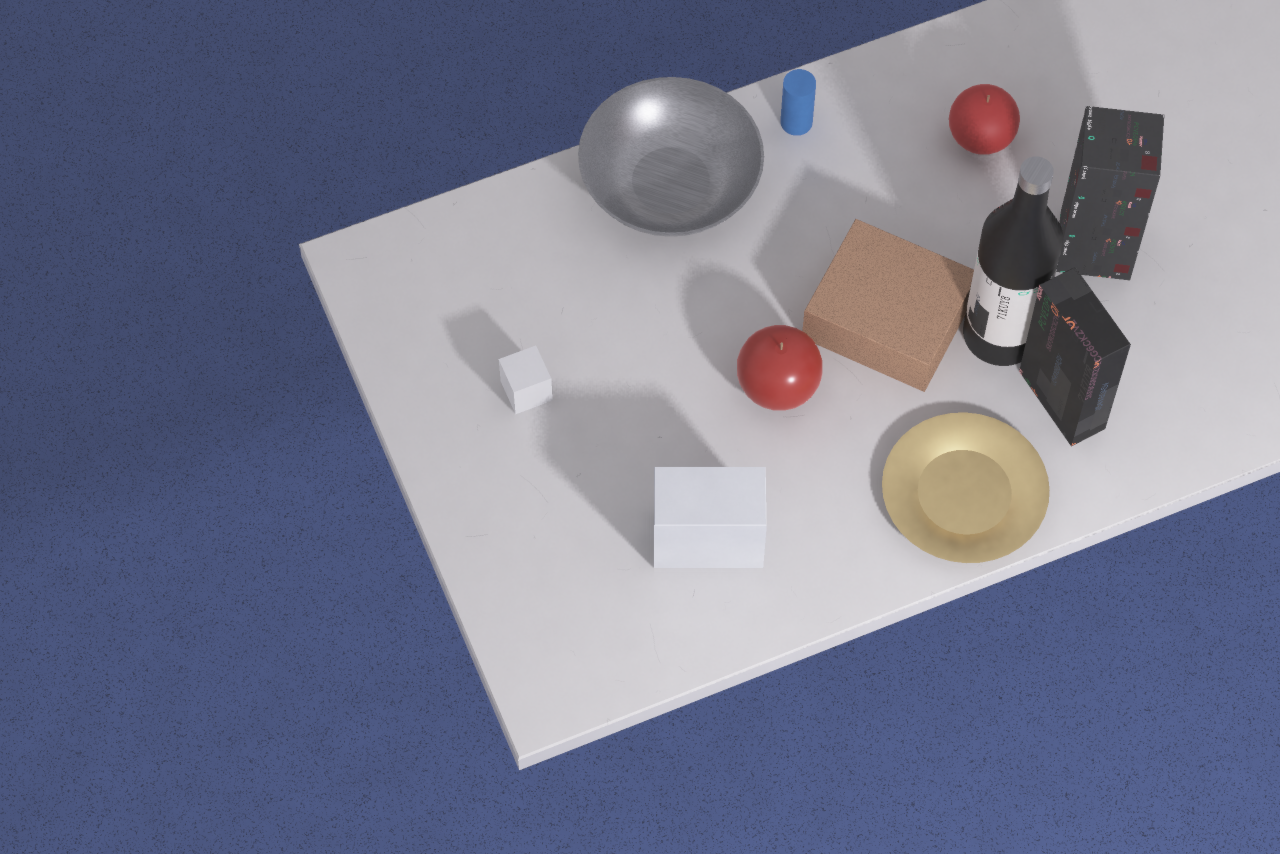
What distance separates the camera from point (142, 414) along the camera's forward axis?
11.979 feet

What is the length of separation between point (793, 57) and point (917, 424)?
1111mm

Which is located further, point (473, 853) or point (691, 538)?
point (473, 853)

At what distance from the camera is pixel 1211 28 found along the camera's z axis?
122.51 inches

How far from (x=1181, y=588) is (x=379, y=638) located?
3.120 feet

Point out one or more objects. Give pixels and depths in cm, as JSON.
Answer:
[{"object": "box", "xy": [709, 517], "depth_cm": 275.1}]

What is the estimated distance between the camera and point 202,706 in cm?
347.8

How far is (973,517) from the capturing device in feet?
9.36

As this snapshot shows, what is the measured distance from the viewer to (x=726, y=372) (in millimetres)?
2929

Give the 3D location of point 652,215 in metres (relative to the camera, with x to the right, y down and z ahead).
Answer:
(0.013, -0.213, 3.004)

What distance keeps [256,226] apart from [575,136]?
16.66 inches

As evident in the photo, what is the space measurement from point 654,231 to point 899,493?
0.36 meters

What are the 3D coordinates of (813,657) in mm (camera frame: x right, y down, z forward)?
(204, 270, 3504)

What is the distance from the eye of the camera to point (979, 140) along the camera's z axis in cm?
299.7

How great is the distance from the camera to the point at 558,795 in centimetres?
342.7

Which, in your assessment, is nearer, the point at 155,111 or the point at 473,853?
the point at 473,853

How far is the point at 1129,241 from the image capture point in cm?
290.9
